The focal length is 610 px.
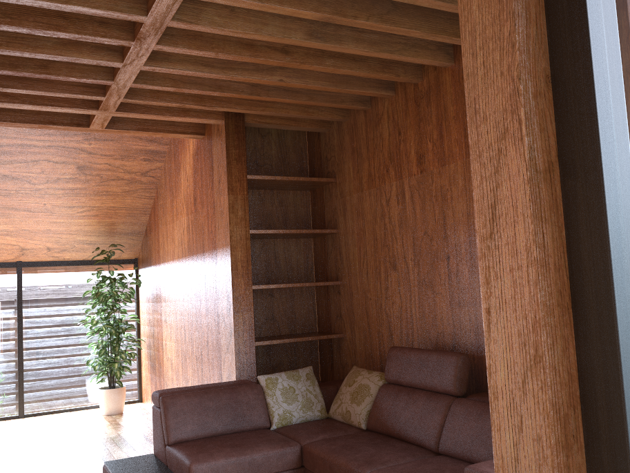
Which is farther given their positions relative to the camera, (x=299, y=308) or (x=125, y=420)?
(x=125, y=420)

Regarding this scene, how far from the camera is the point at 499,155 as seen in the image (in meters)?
0.79

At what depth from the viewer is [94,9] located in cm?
248

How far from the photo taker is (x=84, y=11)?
8.18 ft

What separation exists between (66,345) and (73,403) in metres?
0.60

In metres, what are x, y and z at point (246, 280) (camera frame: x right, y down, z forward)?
(-0.46, 0.30, 4.11)

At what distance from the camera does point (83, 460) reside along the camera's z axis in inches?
170

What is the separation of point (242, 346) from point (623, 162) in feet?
11.6

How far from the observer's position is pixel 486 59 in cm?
81

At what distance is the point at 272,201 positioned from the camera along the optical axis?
4.72 m

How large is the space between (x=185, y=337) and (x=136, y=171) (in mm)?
1641

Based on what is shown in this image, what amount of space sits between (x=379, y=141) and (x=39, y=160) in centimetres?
301

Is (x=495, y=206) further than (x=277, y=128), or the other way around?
(x=277, y=128)

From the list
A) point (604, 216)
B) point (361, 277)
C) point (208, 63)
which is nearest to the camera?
point (604, 216)

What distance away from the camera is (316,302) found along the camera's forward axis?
4801mm

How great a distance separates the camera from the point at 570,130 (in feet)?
2.50

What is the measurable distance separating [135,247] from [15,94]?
10.3 feet

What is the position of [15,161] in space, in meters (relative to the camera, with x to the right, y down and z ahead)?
(-2.51, -0.63, 5.12)

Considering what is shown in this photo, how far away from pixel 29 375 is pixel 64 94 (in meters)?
3.77

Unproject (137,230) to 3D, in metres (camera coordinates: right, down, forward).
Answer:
(-1.84, -0.06, 6.34)

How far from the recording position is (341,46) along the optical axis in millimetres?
3018

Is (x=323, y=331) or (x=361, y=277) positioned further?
(x=323, y=331)

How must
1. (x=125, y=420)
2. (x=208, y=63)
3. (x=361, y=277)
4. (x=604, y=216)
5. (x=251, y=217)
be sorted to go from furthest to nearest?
(x=125, y=420), (x=251, y=217), (x=361, y=277), (x=208, y=63), (x=604, y=216)
